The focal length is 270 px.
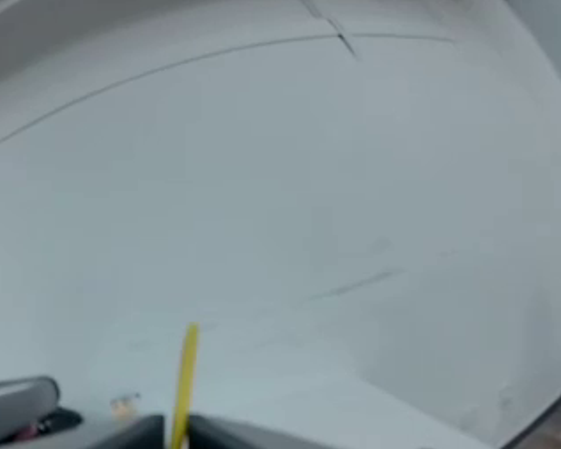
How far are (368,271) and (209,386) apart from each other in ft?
2.284

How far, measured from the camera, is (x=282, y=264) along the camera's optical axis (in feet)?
3.081

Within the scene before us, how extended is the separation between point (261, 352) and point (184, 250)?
443 millimetres

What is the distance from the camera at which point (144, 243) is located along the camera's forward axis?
0.847 m

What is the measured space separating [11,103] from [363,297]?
1.897m

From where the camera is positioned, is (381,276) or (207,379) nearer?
(207,379)

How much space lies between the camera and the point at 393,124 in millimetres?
1213

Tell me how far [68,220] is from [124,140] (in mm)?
395

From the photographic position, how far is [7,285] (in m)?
0.660

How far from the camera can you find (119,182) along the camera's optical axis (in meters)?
0.885

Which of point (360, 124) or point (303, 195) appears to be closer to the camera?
point (303, 195)

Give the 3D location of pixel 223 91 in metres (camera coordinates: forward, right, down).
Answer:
(1.084, -0.199, -0.560)

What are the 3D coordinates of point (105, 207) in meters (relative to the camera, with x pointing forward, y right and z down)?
(0.847, -0.630, -0.090)

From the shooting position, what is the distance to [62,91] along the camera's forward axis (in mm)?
966

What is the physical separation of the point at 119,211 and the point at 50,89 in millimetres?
854

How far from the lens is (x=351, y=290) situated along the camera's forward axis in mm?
972

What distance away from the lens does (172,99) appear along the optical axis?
1.028m

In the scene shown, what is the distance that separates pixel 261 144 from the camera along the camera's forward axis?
1.046 meters

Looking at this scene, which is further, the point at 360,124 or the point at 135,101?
the point at 360,124

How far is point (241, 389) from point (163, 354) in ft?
0.983

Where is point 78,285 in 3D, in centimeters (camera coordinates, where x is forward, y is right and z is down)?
(74.5, -71.1, 19.9)
